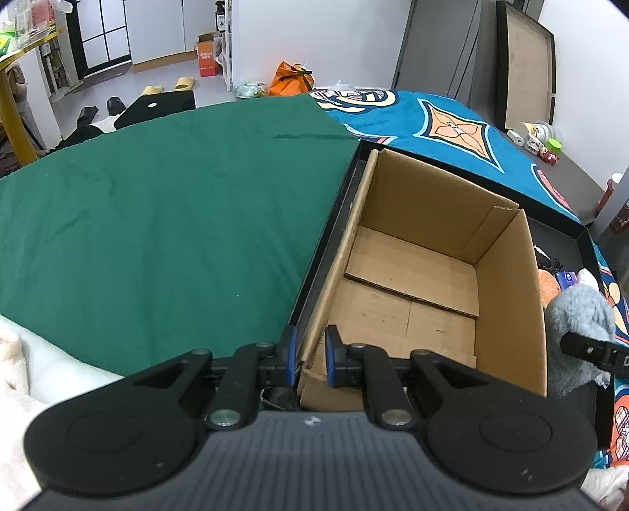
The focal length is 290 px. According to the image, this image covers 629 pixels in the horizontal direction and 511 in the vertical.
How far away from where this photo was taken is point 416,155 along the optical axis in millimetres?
362

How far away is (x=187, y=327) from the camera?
24.2 centimetres

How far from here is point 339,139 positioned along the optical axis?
0.430 meters

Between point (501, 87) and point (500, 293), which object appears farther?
point (501, 87)

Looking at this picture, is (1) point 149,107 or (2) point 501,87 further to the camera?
(1) point 149,107

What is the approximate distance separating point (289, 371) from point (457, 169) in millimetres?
370

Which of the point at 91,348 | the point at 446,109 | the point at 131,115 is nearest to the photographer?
the point at 91,348

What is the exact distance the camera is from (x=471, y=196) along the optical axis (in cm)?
23.4

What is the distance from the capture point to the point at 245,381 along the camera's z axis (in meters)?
0.076

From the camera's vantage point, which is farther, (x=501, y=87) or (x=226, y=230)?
(x=501, y=87)

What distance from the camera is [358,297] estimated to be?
0.254 m

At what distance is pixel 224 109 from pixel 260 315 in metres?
0.405

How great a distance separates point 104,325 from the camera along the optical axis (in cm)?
23.2

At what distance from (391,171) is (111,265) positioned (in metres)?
0.308

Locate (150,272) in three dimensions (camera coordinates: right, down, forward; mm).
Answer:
(-166, 11, 272)

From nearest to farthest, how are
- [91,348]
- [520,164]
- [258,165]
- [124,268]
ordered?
[91,348]
[124,268]
[258,165]
[520,164]

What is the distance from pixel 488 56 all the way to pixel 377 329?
80.2 centimetres

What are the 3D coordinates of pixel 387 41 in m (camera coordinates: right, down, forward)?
(0.428, -1.227, 1.249)

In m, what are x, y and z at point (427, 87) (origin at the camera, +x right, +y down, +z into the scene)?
(0.616, -0.916, 1.251)

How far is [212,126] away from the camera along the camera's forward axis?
0.434 metres

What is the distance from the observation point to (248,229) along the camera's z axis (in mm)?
312

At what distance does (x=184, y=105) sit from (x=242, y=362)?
117.4 cm

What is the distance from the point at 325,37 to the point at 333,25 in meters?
0.083
